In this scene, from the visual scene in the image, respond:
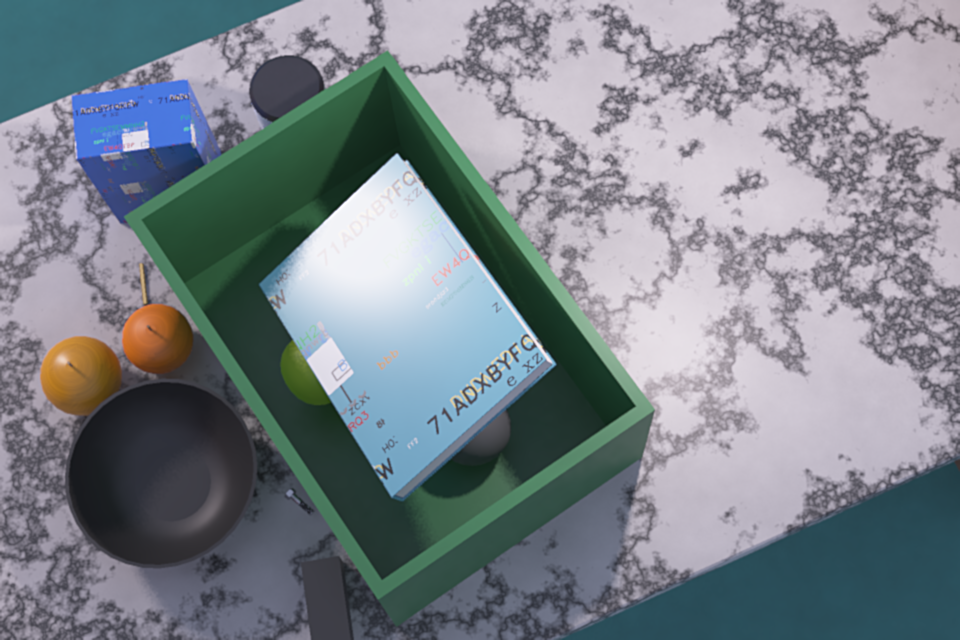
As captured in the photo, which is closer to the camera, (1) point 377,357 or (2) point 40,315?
(1) point 377,357

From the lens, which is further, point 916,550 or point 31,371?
point 916,550

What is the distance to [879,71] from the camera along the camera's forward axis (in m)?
1.57

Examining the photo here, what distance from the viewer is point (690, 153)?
1551 millimetres

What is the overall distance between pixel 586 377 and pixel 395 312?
183 mm

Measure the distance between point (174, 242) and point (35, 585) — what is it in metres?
0.32

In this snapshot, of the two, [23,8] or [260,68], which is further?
[23,8]

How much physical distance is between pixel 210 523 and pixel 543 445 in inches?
11.74

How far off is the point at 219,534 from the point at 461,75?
48.8 centimetres

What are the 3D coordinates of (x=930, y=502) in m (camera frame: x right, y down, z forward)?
(0.607, 0.246, 2.249)

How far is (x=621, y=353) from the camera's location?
4.910 feet

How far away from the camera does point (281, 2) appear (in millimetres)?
2507

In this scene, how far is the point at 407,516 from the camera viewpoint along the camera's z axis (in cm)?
145.6

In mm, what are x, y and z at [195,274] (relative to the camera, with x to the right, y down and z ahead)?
(-260, -42, 1526)

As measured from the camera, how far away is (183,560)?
140.1cm

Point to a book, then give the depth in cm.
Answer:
[404,328], 133.9 cm

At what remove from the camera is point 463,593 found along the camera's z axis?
143.8 centimetres

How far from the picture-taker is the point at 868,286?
150.7 centimetres

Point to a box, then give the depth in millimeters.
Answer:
(140, 141), 1405 millimeters
